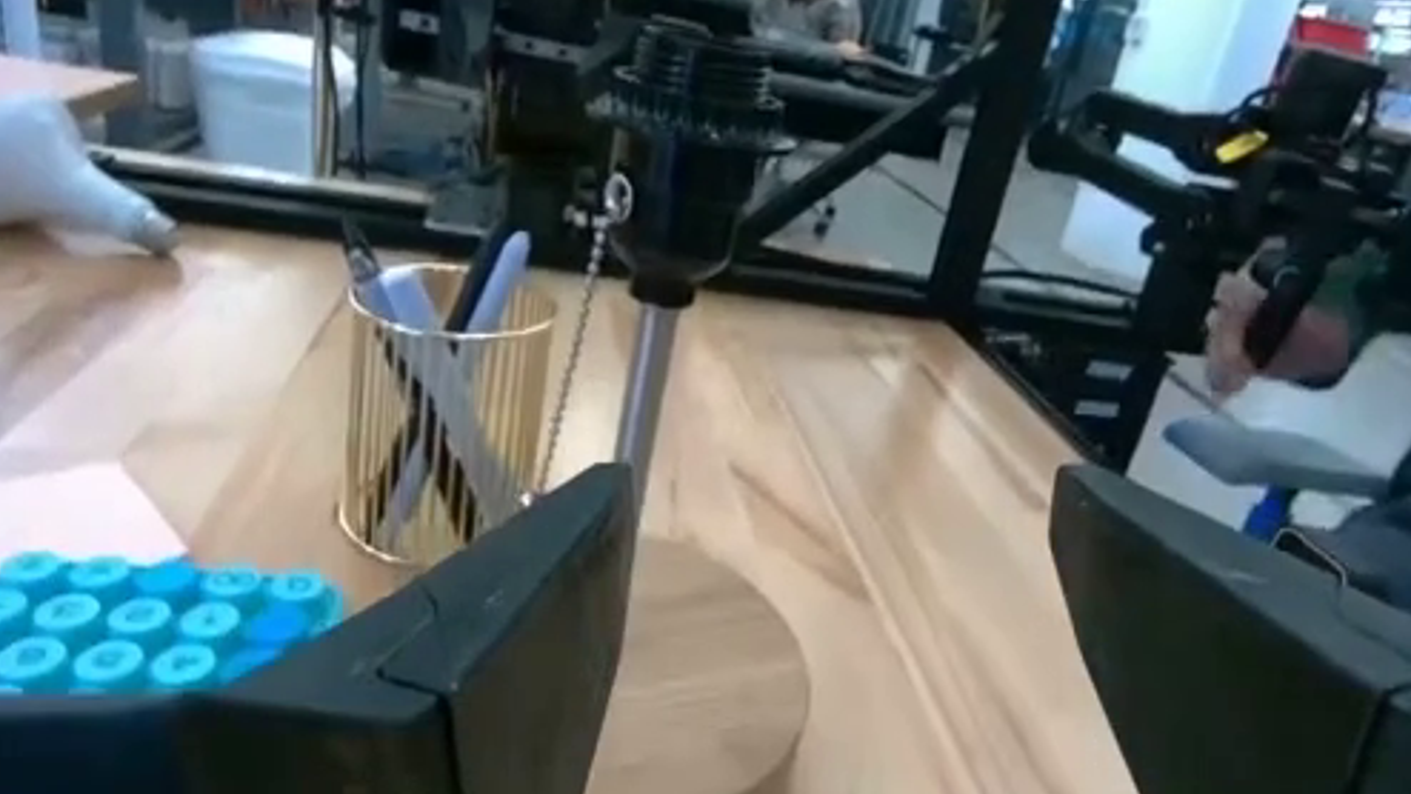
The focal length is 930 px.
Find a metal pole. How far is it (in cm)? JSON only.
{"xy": [649, 367], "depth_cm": 25.5}
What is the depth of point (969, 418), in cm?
62.7
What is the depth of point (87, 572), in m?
0.290
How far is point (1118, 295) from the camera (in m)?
0.953
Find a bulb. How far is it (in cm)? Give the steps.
Location: (15, 175)
Edges: (54, 222), (70, 115)
Apparent size = √((70 − 54)² + (222 − 115)²) = 108 px
Physical size ≈ 7.0 cm
Depth = focal length × physical size ÷ apparent size = 930 × 7.0 ÷ 108 = 60.3 cm
